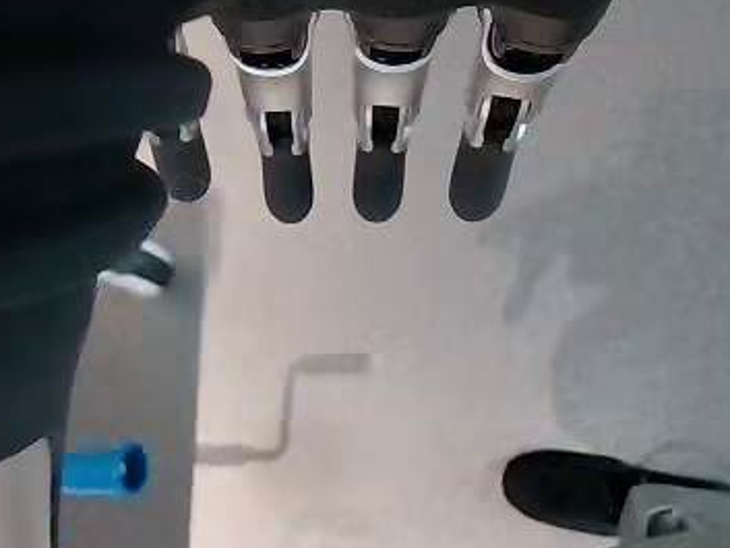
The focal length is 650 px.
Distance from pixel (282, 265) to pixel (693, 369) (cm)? 40.5
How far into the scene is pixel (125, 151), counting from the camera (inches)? 2.4
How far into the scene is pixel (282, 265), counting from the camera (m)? 0.703
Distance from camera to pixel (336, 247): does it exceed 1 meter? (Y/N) N
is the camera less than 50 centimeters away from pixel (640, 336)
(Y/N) N
